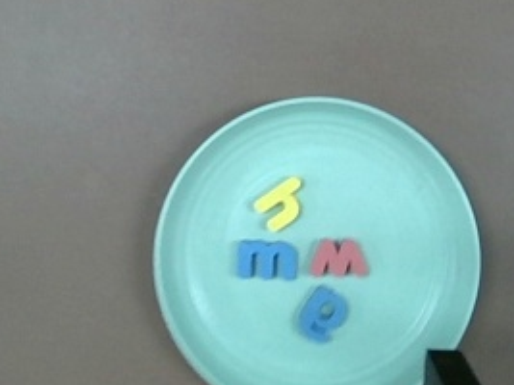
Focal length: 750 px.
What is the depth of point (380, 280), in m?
0.477
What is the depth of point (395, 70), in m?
0.489
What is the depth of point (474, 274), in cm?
45.3
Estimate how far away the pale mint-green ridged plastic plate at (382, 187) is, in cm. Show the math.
Actual size ≈ 19.9 cm
Opposite edges: (154, 261), (478, 261)
Apparent size = 478 - 154 = 324 px
Distance from the camera = focal length · actual size / apparent size = 750 · 19.9 / 324 = 46.1 cm
